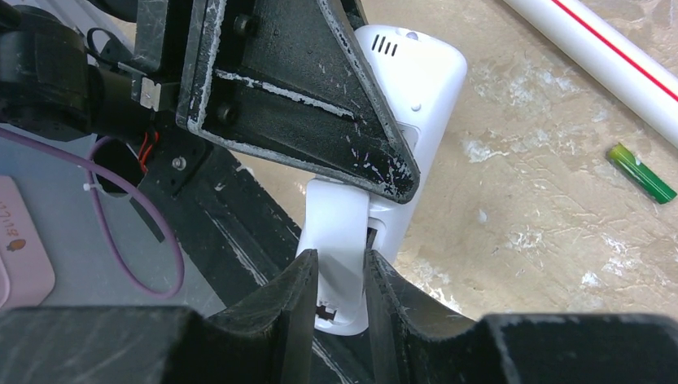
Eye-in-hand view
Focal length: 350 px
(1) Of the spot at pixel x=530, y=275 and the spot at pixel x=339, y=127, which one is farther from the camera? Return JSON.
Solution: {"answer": "spot at pixel x=530, y=275"}
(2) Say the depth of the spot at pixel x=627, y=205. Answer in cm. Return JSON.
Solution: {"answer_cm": 21.7}
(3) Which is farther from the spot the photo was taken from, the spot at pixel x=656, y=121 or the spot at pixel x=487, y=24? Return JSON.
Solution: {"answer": "spot at pixel x=487, y=24"}
